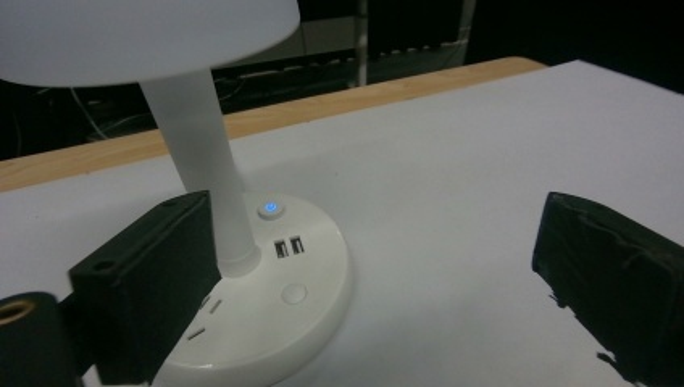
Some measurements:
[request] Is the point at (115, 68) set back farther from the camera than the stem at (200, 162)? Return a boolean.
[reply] false
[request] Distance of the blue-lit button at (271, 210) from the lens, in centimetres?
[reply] 20.9 cm
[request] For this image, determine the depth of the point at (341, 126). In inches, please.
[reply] 13.7 in
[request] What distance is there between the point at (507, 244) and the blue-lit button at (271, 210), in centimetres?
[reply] 15.2 cm
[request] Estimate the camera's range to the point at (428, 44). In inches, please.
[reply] 82.9 in
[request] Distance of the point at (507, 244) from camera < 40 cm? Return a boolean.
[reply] true
